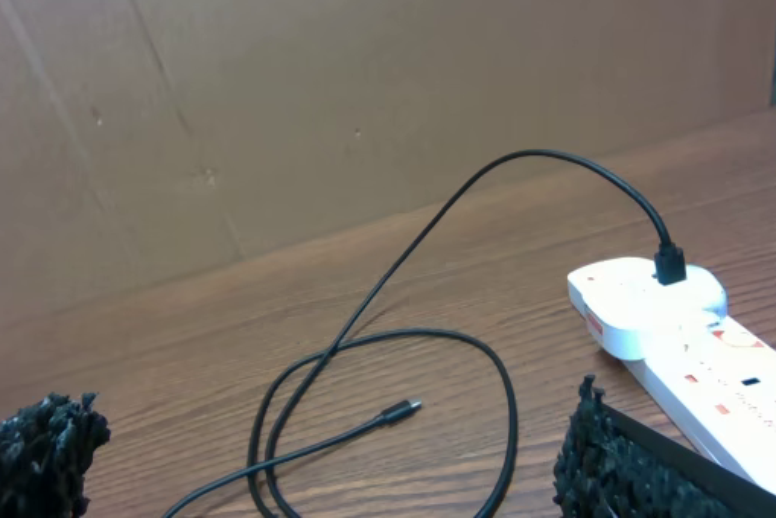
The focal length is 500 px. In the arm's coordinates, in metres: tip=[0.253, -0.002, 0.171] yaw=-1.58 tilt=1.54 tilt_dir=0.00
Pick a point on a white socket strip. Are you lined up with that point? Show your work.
White socket strip: at (734, 393)
Going straight down, the gripper lands: below the picture
Error right in the picture: about 0.162 m
Error up in the picture: about 0.119 m
Picture right, in the arm's axes = (cos(yaw), sin(yaw)) = (cos(-1.58), sin(-1.58)) = (-0.009, -1.000)
Picture up, in the arm's axes = (-sin(yaw), cos(yaw)) = (1.000, -0.009)
Move = error right * picture right + error up * picture up = 0.162 * (-0.009, -1.000) + 0.119 * (1.000, -0.009) = (0.118, -0.163) m
Target = tip + move = (0.253, -0.002) + (0.118, -0.163) = (0.371, -0.165) m
Distance to move = sqrt(0.118^2 + (-0.163)^2) = 0.201 m
Lined up (within 0.02 m)? 0.201 >= 0.02, so no
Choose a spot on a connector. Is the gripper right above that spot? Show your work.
Connector: at (668, 258)
Going straight down, the gripper lands: below the picture
Error right in the picture: about 0.162 m
Error up in the picture: about 0.175 m
Picture right, in the arm's axes = (cos(yaw), sin(yaw)) = (cos(-1.58), sin(-1.58)) = (-0.009, -1.000)
Picture up, in the arm's axes = (-sin(yaw), cos(yaw)) = (1.000, -0.009)
Move = error right * picture right + error up * picture up = 0.162 * (-0.009, -1.000) + 0.175 * (1.000, -0.009) = (0.174, -0.164) m
Target = tip + move = (0.253, -0.002) + (0.174, -0.164) = (0.427, -0.166) m
Distance to move = sqrt(0.174^2 + (-0.164)^2) = 0.239 m
Lined up (within 0.02 m)? 0.239 >= 0.02, so no
